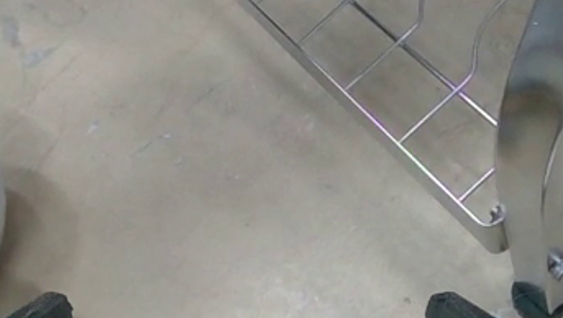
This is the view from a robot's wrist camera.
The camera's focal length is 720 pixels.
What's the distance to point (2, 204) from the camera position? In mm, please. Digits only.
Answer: 393
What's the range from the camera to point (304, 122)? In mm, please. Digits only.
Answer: 382
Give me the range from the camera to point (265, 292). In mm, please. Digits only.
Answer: 346
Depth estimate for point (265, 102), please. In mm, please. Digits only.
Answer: 397
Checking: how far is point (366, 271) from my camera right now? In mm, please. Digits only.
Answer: 332
